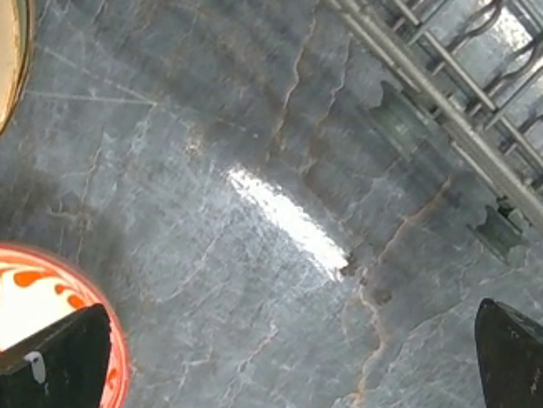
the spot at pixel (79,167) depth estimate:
32.8cm.
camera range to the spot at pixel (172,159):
32.9cm.
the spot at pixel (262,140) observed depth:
32.9cm.
